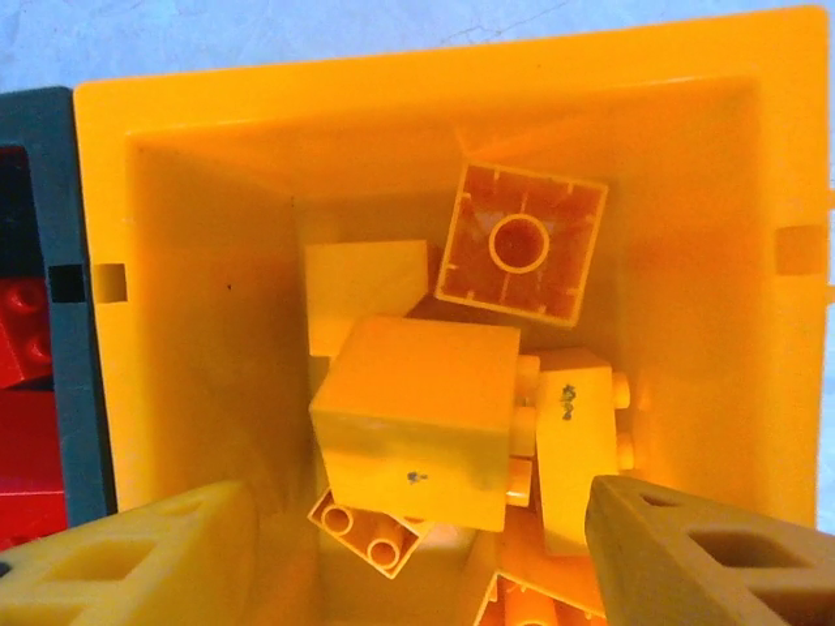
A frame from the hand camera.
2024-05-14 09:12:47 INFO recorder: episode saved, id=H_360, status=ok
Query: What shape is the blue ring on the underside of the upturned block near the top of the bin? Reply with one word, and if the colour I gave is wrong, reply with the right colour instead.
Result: Orange
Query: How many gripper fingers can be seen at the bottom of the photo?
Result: Two fingers.
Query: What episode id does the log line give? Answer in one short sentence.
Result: The episode id is H_360.
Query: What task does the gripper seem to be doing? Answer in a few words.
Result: Picking or sorting toy blocks.
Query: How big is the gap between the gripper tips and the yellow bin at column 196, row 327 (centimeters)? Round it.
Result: 6 centimetres away.
